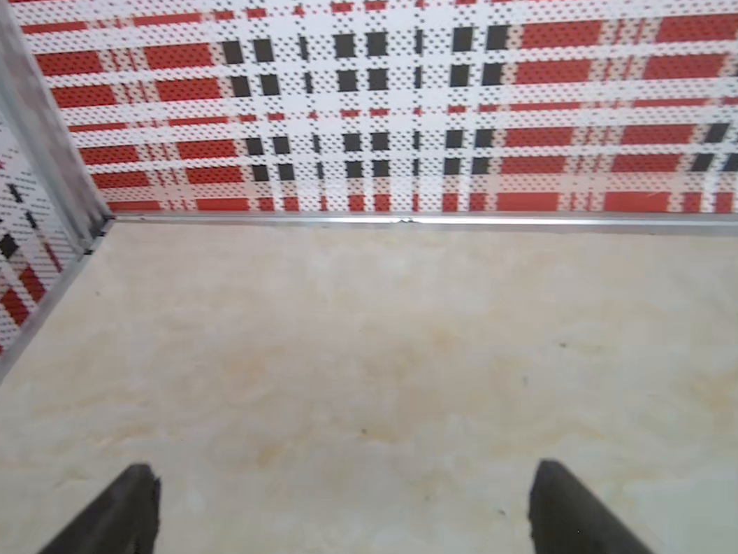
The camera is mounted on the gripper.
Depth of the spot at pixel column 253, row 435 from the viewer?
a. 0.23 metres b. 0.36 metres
b
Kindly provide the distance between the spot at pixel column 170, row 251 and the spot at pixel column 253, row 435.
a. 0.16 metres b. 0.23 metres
b
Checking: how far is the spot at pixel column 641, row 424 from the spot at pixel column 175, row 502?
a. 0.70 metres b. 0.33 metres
b
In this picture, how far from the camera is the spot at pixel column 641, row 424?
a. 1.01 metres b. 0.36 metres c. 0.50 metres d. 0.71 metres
b
